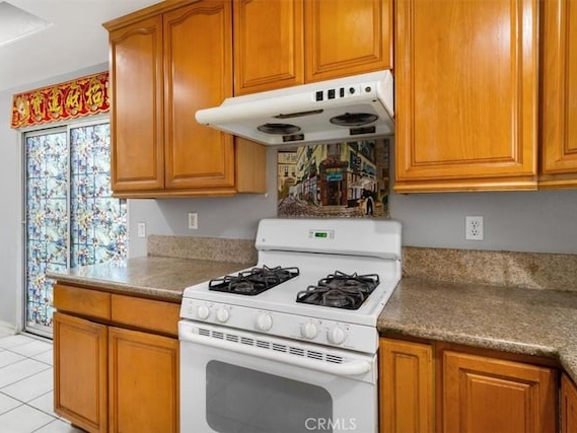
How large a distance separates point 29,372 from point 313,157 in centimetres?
275

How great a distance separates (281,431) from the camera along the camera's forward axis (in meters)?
1.29

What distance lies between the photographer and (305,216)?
197 cm

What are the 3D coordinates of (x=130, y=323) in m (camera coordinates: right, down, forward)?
(-0.74, 0.50, 1.67)

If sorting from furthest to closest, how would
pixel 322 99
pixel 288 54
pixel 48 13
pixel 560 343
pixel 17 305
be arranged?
pixel 17 305 → pixel 48 13 → pixel 288 54 → pixel 322 99 → pixel 560 343

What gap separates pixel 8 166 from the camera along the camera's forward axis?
364 cm

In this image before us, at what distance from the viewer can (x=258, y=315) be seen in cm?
129

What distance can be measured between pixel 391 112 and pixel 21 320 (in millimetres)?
4001

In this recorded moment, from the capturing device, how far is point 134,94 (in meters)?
2.14

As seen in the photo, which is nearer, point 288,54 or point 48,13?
point 288,54

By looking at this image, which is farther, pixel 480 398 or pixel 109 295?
pixel 109 295

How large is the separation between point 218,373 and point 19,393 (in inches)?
77.4

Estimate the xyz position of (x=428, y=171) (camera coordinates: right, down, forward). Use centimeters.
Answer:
(55, -18, 139)

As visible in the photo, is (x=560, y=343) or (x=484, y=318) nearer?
(x=560, y=343)

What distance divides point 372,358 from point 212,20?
177 cm

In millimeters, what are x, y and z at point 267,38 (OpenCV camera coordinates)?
(-101, -851, 1691)

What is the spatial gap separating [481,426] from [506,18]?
4.49 feet

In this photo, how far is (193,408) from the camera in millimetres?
1460

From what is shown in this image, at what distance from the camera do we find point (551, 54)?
1.19 m

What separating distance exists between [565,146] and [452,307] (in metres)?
0.66

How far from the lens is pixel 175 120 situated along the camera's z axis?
6.53 feet

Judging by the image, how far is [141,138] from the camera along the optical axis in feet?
6.96

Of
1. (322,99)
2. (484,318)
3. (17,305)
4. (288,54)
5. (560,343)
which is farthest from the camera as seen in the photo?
(17,305)
